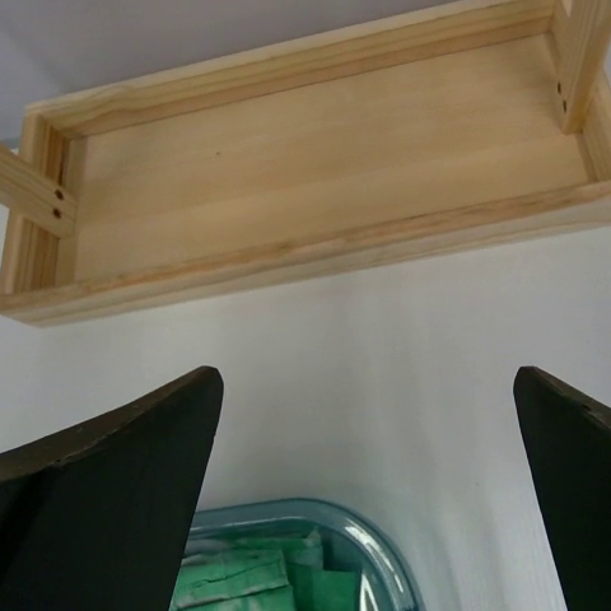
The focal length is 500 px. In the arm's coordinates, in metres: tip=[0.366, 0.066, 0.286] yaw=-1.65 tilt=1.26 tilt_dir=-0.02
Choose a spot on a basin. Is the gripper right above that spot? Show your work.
Basin: at (353, 535)
Going straight down, the gripper lands at: (431, 459)
Gap right in the picture ≈ -0.045 m
Gap up in the picture ≈ -0.053 m
Picture right, in the arm's axes = (cos(yaw), sin(yaw)) = (cos(-1.65), sin(-1.65)) = (-0.079, -0.997)
Picture up, in the arm's axes = (-sin(yaw), cos(yaw)) = (0.997, -0.079)
Move = gap right × picture right + gap up × picture up = -0.045 × (-0.079, -0.997) + (-0.053) × (0.997, -0.079) = (-0.049, 0.049) m
New position = tip + move = (0.366, 0.066) + (-0.049, 0.049) = (0.317, 0.115) m
Distance to move = √((-0.049)² + 0.049²) = 0.069 m
Lined up (within 0.02 m)? 0.069 ≥ 0.02, so no
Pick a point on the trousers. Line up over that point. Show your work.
Trousers: at (246, 581)
Going straight down, the gripper lands at: (431, 459)
Gap right in the picture ≈ -0.116 m
Gap up in the picture ≈ -0.080 m
Picture right, in the arm's axes = (cos(yaw), sin(yaw)) = (cos(-1.65), sin(-1.65)) = (-0.079, -0.997)
Picture up, in the arm's axes = (-sin(yaw), cos(yaw)) = (0.997, -0.079)
Move = gap right × picture right + gap up × picture up = -0.116 × (-0.079, -0.997) + (-0.080) × (0.997, -0.079) = (-0.071, 0.122) m
New position = tip + move = (0.366, 0.066) + (-0.071, 0.122) = (0.295, 0.188) m
Distance to move = √((-0.071)² + 0.122²) = 0.141 m
Already lined up (within 0.02 m)? 0.141 ≥ 0.02, so no
